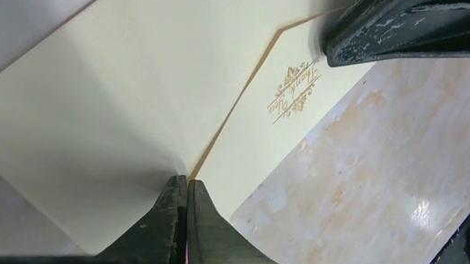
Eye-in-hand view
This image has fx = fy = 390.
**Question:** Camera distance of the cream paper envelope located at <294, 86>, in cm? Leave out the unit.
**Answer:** 17.7

